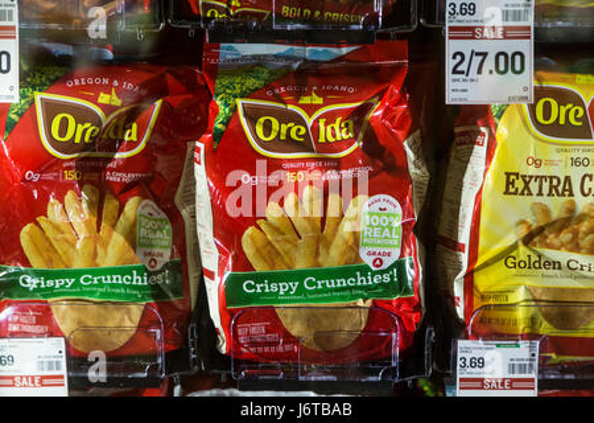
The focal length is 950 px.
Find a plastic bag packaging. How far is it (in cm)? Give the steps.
Position in the image: (310, 202)
Edges: (302, 46), (318, 361)
Span in pixels = √((318 - 302)² + (361 - 46)²) = 315 px
Real span ≈ 30.0 cm
Depth = focal length × real span / span in pixels = 950 × 30.0 / 315 = 90.5 cm
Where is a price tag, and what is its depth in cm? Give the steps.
Position in the image: (496, 368)
Edges: (457, 369), (537, 368)
Span in pixels = √((537 - 457)² + (369 - 368)²) = 80 px
Real span ≈ 7.5 cm
Depth = focal length × real span / span in pixels = 950 × 7.5 / 80 = 89.1 cm
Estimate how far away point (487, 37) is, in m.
0.846
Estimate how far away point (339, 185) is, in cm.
90.5
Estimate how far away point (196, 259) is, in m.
0.948
